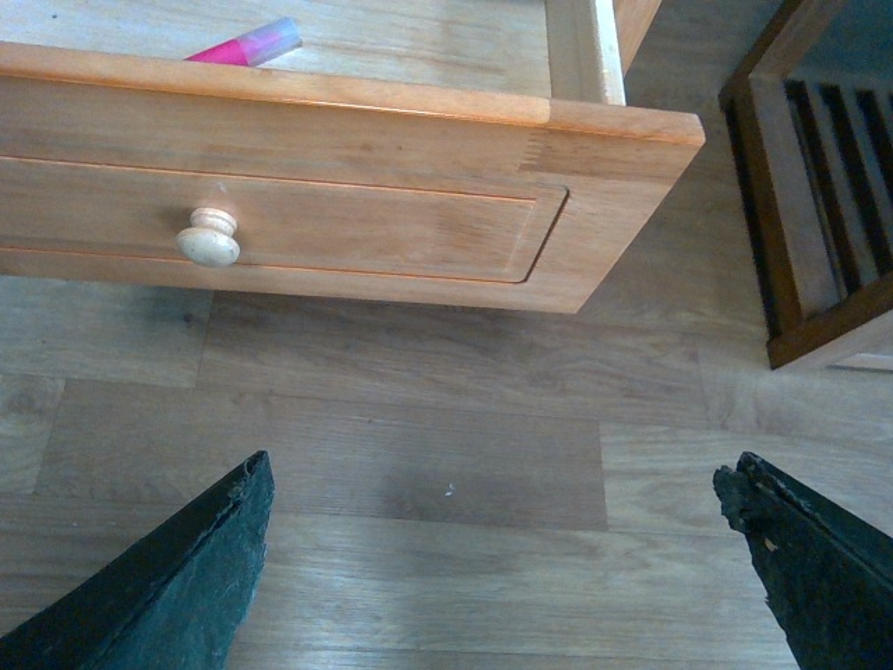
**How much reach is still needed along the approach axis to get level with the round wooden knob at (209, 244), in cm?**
The round wooden knob at (209, 244) is 13.9 cm ahead.

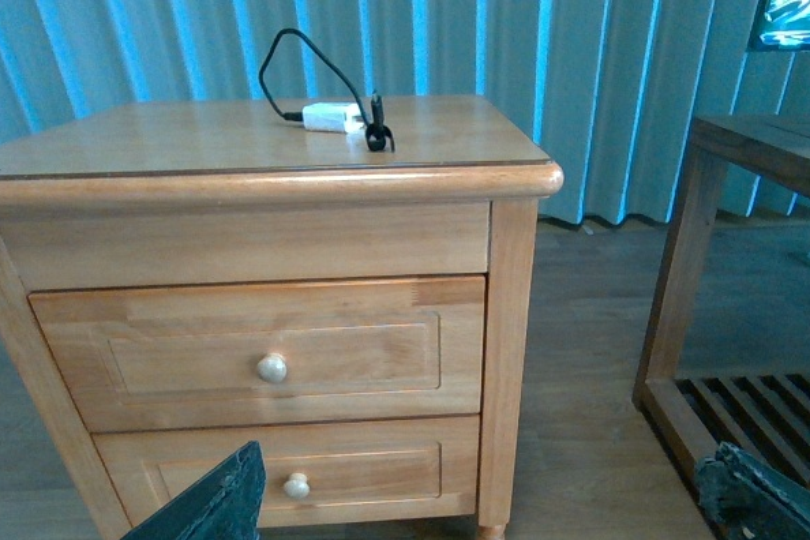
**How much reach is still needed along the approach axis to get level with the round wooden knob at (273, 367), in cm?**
The round wooden knob at (273, 367) is 30.8 cm ahead.

